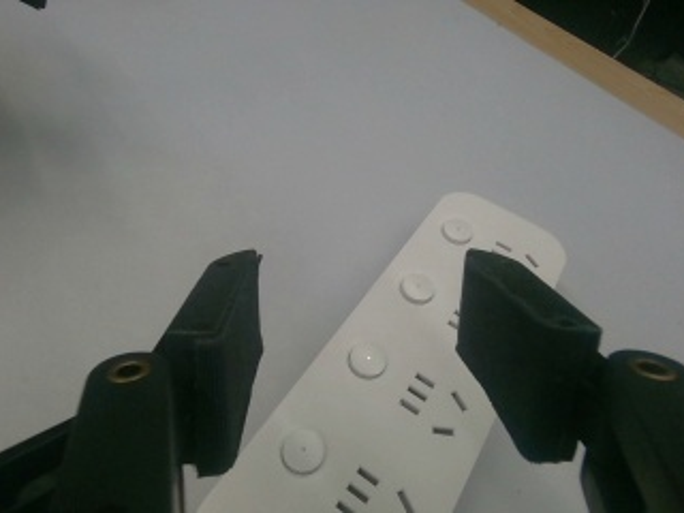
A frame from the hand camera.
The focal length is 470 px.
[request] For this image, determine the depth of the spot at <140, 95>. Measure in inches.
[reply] Looks like 12.5 inches.
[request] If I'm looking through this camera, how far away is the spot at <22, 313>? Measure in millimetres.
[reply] Somewhere near 206 millimetres.
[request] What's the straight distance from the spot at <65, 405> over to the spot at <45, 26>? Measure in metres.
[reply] About 0.323 metres.
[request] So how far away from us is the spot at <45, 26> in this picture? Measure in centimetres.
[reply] Somewhere near 35.4 centimetres.
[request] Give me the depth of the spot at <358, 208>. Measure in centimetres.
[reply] Roughly 27.9 centimetres.
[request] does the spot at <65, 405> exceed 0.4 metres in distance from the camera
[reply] Nope
